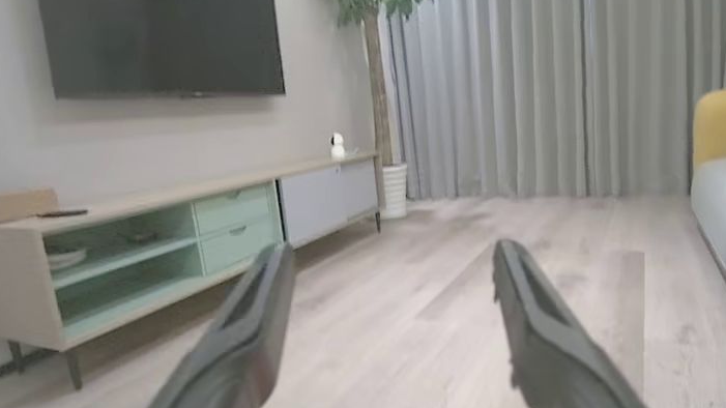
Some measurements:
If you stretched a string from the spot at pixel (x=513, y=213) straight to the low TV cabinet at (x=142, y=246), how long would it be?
2.28 m.
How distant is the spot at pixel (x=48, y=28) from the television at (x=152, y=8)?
0.44 m.
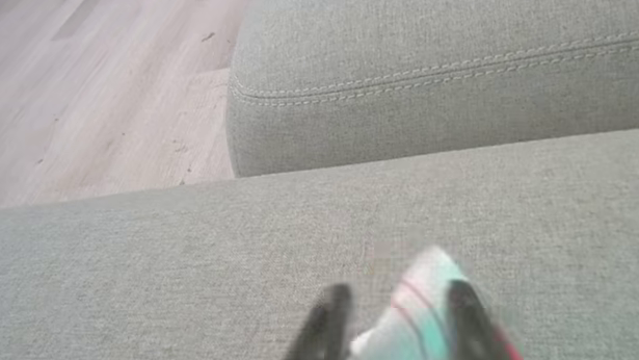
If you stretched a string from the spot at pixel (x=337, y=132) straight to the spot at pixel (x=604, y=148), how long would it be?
0.19 m.
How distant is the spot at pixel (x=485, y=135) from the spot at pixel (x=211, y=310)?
0.21 m.
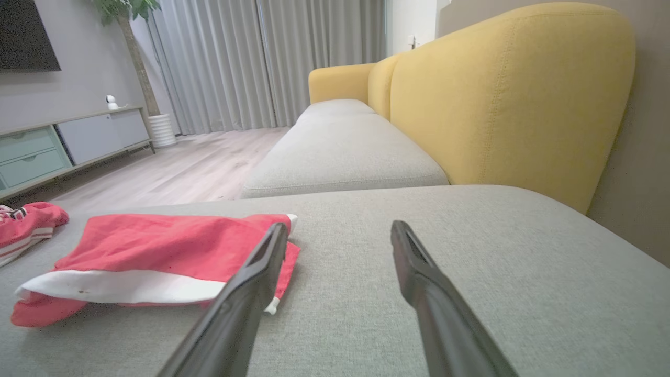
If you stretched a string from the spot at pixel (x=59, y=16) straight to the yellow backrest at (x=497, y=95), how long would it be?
3.45 m.
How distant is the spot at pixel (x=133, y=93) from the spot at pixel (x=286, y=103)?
1.79 m.
